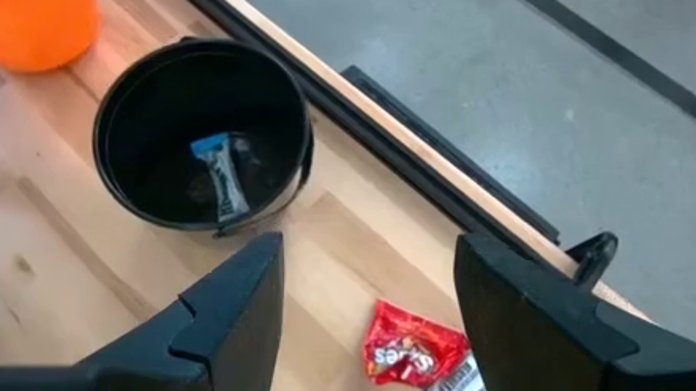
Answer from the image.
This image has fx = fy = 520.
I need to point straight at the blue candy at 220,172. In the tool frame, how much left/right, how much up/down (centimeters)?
left by 10.8, down by 9.5
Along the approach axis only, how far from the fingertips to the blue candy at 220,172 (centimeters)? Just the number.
31.0
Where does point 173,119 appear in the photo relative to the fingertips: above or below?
above
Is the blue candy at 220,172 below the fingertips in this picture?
no
